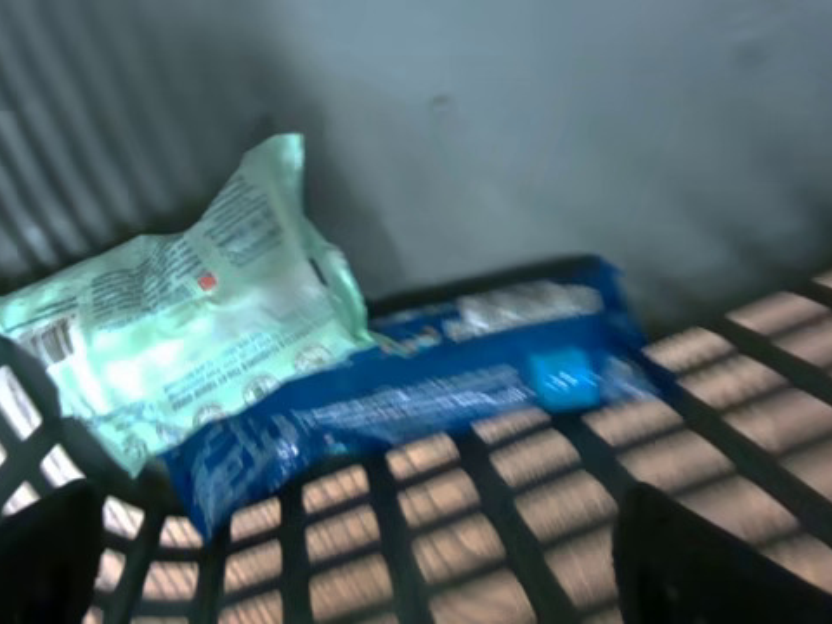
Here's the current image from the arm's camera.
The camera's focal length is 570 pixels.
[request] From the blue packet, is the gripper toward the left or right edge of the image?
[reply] left
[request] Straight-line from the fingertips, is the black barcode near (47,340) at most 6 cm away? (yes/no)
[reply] no
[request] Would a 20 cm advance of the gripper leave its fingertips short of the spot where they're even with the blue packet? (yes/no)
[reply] no
